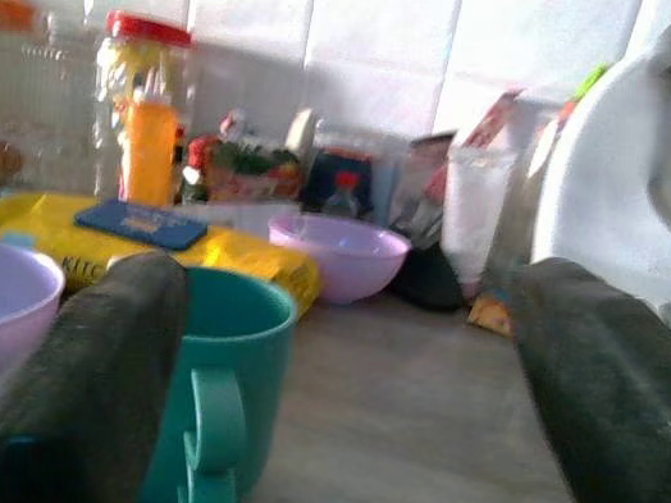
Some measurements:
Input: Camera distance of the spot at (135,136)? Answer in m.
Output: Around 0.523 m.
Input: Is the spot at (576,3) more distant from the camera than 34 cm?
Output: Yes.
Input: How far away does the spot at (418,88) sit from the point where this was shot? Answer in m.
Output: That's 0.649 m.
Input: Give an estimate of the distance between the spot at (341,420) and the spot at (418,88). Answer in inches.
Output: Best guess: 18.4 in.
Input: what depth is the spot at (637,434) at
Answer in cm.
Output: Estimated at 6.2 cm.
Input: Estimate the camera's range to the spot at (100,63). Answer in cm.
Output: Close to 68.1 cm.
